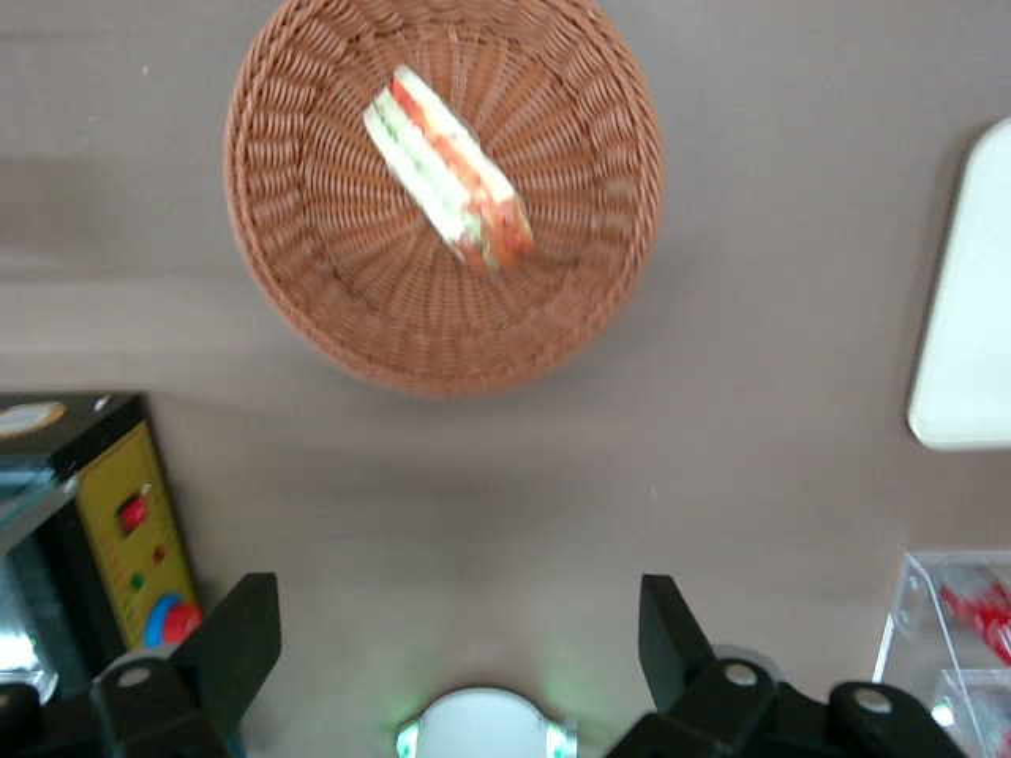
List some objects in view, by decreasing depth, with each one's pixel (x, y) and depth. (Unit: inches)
- clear plastic box: [926, 652]; 24.7 in
- white tray: [961, 398]; 20.7 in
- black and yellow machine: [95, 570]; 18.0 in
- brown wicker basket: [552, 90]; 16.8 in
- wrapped sandwich: [471, 204]; 13.7 in

